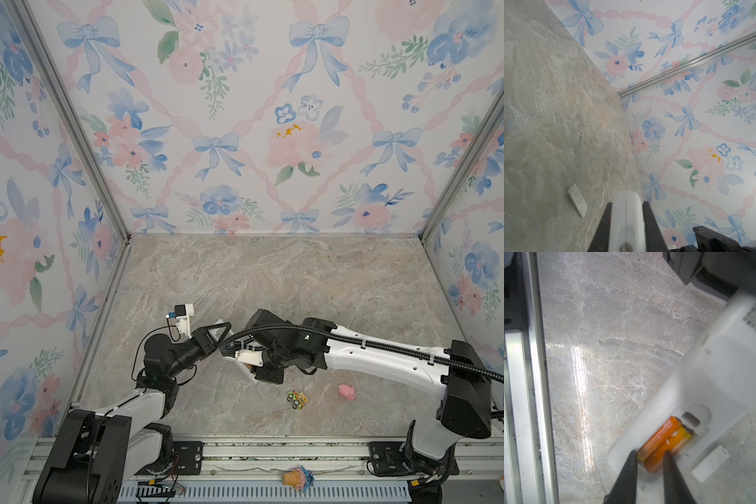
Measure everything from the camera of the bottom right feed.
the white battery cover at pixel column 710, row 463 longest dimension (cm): 6
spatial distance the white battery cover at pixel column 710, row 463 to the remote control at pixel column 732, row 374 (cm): 20
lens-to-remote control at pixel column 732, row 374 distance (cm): 7
